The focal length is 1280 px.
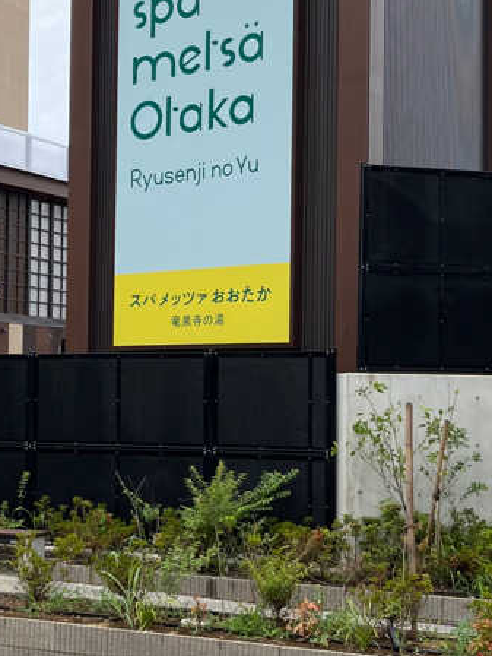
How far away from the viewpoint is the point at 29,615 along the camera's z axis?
462 inches

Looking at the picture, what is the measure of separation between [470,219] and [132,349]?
6921 mm

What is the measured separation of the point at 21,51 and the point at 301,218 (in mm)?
44477

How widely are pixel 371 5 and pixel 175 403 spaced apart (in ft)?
24.7

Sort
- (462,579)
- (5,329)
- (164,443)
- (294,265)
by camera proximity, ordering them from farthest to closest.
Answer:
(5,329), (294,265), (164,443), (462,579)

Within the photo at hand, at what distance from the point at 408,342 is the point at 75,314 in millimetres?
7513

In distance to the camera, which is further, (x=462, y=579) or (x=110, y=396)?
(x=110, y=396)

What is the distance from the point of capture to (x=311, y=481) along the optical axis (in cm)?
1540

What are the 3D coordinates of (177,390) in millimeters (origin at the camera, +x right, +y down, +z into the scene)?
(-881, 806, 16370)

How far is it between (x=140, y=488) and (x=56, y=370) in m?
2.14

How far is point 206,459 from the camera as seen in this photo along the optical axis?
632 inches

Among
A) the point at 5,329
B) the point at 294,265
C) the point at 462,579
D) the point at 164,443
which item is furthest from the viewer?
the point at 5,329

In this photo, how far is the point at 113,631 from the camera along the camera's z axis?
10651 millimetres

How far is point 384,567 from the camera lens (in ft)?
44.1

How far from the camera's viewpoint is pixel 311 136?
66.9 feet

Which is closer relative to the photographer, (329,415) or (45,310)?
(329,415)

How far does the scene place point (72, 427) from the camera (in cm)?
1702

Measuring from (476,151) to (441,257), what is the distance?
8.66 metres

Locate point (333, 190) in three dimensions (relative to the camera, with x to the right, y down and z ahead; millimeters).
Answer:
(1337, -2115, 20022)

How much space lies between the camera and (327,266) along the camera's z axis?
20.0m

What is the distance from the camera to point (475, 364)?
54.0 ft

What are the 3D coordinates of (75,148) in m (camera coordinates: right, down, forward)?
(-3.02, -3.17, 22.49)

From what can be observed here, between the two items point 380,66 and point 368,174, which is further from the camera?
point 380,66
